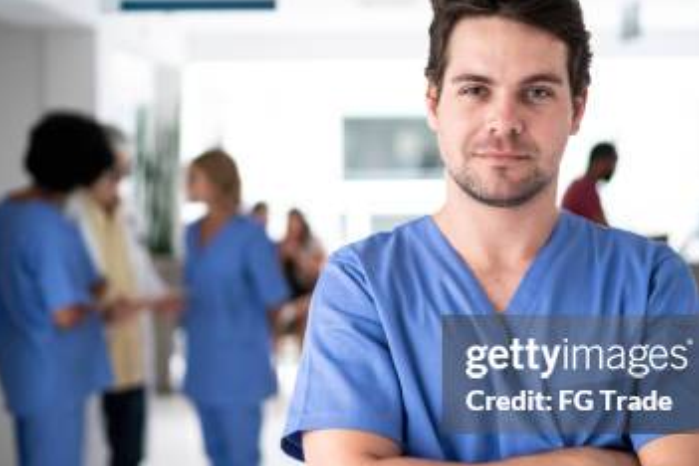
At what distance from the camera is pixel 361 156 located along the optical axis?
2379 mm

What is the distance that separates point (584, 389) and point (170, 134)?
4213 mm

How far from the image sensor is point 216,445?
352 cm

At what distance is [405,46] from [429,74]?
49 centimetres

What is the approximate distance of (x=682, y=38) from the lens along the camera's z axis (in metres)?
2.66

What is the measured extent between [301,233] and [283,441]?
6.93 feet

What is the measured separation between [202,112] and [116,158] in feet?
1.57

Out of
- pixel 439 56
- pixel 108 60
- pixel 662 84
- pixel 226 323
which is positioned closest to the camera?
pixel 439 56

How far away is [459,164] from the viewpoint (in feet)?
3.60

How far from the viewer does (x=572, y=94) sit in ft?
3.65

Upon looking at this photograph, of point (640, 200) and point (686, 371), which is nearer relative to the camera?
point (686, 371)

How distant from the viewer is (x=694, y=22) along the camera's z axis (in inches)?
99.3

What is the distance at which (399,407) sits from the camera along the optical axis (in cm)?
112

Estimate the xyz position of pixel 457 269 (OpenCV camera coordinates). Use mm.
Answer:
(120, 41, 1190)

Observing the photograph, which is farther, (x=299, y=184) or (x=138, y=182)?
(x=138, y=182)

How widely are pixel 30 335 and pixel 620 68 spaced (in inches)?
70.9

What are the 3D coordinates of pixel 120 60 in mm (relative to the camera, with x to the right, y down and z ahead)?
(-1030, -775, 4774)

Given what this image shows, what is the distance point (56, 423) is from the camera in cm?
296

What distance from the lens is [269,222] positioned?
3.45 m

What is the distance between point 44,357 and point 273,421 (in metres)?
2.90

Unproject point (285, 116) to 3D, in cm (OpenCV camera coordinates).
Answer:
(-18, -32, 294)

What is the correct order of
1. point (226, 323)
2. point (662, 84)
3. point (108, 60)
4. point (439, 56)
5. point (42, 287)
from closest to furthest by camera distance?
point (439, 56)
point (662, 84)
point (42, 287)
point (226, 323)
point (108, 60)

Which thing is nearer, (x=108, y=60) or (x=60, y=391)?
(x=60, y=391)
